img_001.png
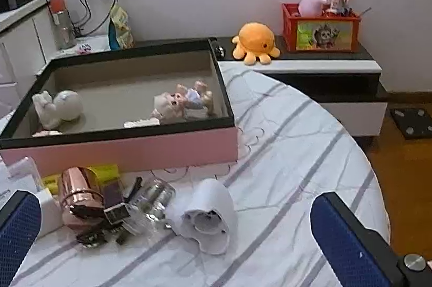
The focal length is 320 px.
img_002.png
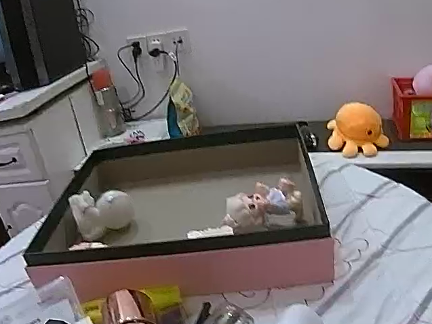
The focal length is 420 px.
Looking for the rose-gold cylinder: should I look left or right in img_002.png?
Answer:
Left
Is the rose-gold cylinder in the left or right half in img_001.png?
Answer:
Left
